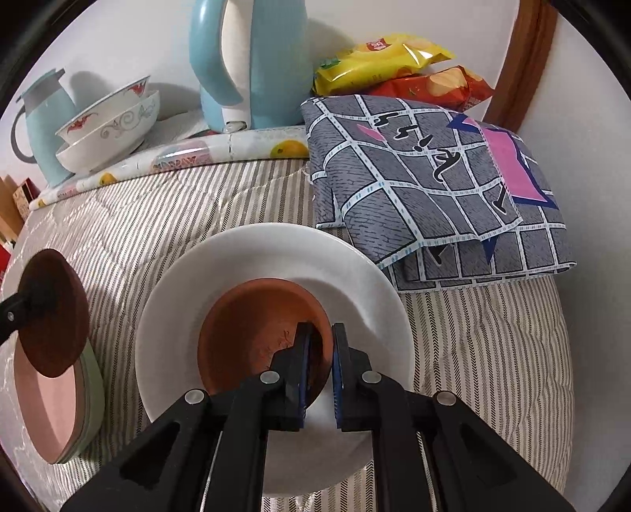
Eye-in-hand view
Depth check: which is nearer the camera, the terracotta bowl near (252, 327) or the folded grey patterned cloth near (434, 185)? The closer one is the terracotta bowl.
Depth check: which is nearer the camera, the spot at (306, 153) or the white bowl near (276, 256)? The closer one is the white bowl near (276, 256).
Depth check: which is nearer the camera, the spot at (149, 405) or the spot at (450, 370)? The closer one is the spot at (149, 405).
Depth check: which is nearer the camera, the spot at (209, 139) or the spot at (226, 403)? The closer one is the spot at (226, 403).
Depth check: which is nearer the camera, the spot at (218, 384) or the spot at (379, 89)? The closer one is the spot at (218, 384).
